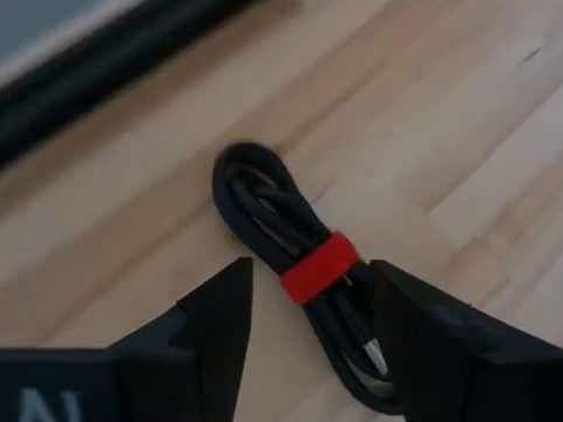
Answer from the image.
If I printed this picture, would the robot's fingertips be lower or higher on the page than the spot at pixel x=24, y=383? higher
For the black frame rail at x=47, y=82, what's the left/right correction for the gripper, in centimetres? 10.3 to the left
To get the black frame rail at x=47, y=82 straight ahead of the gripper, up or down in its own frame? up
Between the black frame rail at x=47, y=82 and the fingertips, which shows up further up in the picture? the black frame rail at x=47, y=82
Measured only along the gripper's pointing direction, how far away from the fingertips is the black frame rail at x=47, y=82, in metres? 0.060
